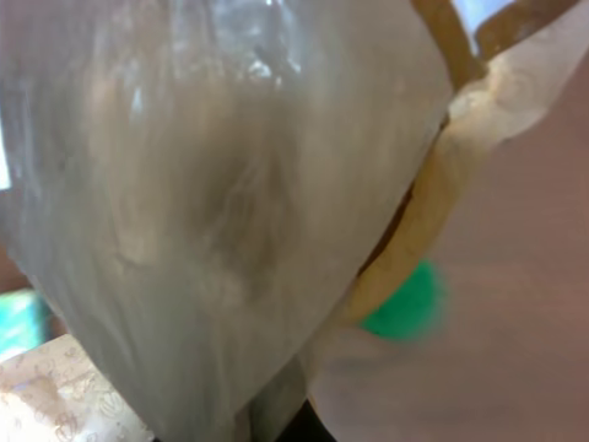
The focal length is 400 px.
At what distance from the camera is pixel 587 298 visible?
14.36 inches

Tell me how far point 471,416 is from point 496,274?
0.415 feet

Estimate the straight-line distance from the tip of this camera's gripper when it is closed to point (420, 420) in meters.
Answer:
0.325

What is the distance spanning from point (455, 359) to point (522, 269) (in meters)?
0.098

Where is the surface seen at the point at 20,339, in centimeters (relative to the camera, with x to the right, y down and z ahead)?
(-25.0, 10.8, 33.8)

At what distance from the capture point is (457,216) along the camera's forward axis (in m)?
0.368

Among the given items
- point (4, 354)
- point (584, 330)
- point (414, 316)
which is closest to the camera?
point (414, 316)

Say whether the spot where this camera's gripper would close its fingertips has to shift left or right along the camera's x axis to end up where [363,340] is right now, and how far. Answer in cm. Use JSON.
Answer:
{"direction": "right", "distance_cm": 7.0}

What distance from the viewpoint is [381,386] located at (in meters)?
0.363

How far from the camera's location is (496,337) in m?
0.364

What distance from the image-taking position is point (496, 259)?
366mm

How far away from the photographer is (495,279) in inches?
14.40

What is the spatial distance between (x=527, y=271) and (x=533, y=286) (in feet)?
0.045

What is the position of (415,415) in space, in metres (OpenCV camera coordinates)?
(0.106, 0.172, 0.362)

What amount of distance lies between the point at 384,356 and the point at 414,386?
3.6 cm

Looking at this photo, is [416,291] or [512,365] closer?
[416,291]

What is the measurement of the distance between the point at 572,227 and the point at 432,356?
16.5 centimetres

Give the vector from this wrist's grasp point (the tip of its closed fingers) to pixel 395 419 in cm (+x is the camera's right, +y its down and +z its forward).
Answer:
(9.8, 14.2, 26.8)

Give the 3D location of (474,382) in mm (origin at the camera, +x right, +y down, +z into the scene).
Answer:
(156, 141, 363)

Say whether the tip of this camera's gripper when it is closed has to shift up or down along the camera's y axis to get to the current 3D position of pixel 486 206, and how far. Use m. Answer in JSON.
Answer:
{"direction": "up", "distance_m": 0.047}

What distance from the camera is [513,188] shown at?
0.369 meters

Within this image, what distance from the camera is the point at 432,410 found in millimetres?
362

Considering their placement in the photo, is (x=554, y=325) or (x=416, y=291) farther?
(x=554, y=325)

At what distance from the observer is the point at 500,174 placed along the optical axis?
1.211 ft

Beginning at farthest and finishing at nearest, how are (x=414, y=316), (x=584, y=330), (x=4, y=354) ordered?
(x=584, y=330)
(x=4, y=354)
(x=414, y=316)

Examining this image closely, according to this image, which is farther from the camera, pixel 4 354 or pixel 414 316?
pixel 4 354

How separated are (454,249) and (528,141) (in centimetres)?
11.5
